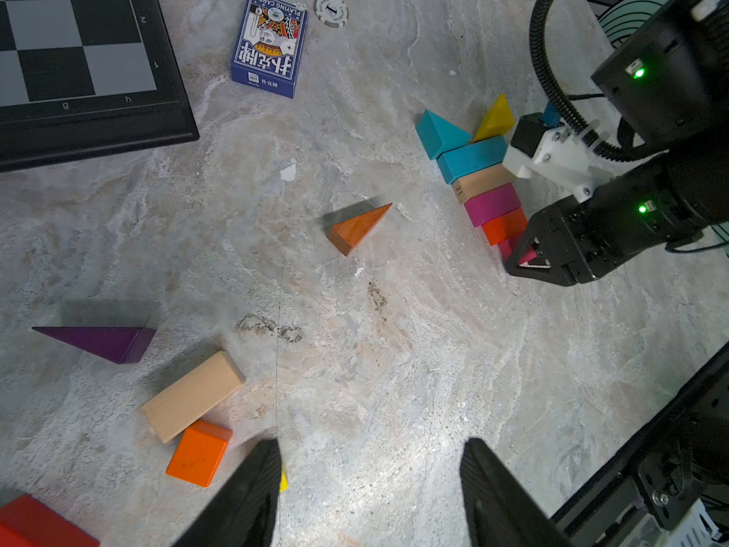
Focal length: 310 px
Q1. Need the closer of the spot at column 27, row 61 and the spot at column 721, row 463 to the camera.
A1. Between the spot at column 27, row 61 and the spot at column 721, row 463, the lens is nearest to the spot at column 27, row 61.

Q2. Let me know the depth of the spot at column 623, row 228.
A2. The distance from the camera to the spot at column 623, row 228 is 9.3in.

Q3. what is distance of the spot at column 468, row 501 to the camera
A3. The spot at column 468, row 501 appears at a camera distance of 3.4in.

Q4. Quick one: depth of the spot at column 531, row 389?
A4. The distance between the lens and the spot at column 531, row 389 is 12.4in.

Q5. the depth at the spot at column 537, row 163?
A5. The camera sees the spot at column 537, row 163 at a depth of 11.3in.

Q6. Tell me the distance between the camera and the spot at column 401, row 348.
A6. The distance between the lens and the spot at column 401, row 348 is 11.4in.

